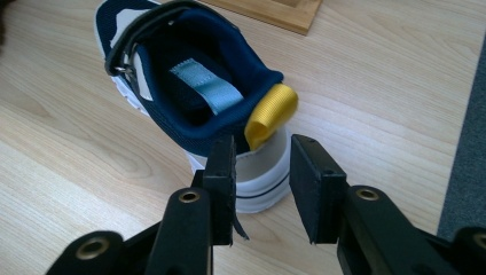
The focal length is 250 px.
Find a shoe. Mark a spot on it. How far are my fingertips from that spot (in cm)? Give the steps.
Where the fingertips would meet: pixel (262, 151), depth ≈ 11.2 cm
Shoe: pixel (188, 71), depth ≈ 17.4 cm
Forward = object depth - fingertip depth = 17.4 - 11.2 = 6.2 cm
Right of the fingertips ≈ -4.6 cm
Down from the fingertips ≈ -5.2 cm
Total distance = √(forward² + right² + down²) = √(6.2² + (-4.6)² + (-5.2)²) = 9.3 cm
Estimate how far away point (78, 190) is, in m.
0.206
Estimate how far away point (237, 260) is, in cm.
18.3
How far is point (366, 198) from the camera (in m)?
0.069
